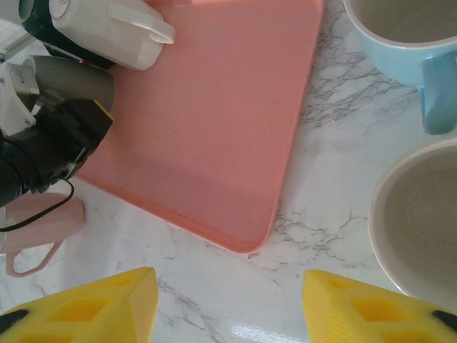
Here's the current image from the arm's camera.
Q: From the camera's view, a person staring at the white mug @ (115,24) hears 'look at the cream mug @ (421,222)'. Which way do they turn, left or right? Answer in JSON.
A: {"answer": "right"}
Q: Slicing the image top to bottom at a point between the pink mug @ (43,222) and the cream mug @ (421,222), would the cream mug @ (421,222) be in the right or left half? Answer in JSON.
A: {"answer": "right"}
Q: With view-space z negative in front of the camera, would the cream mug @ (421,222) or the white mug @ (115,24) have a z of smaller magnitude? Answer the white mug @ (115,24) or the cream mug @ (421,222). Answer in JSON.
A: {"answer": "the cream mug"}
Q: For someone facing the lens head-on, which arm, left or right, would have to reach across their body to touch the pink mug @ (43,222)? Answer in JSON.
A: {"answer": "left"}
Q: If the image were cropped to keep only x < width / 2, would the white mug @ (115,24) be cut out? Answer in JSON.
A: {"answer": "no"}
Q: Reading the picture as a north-up map, is the white mug @ (115,24) further north than the cream mug @ (421,222)? Answer in JSON.
A: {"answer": "yes"}
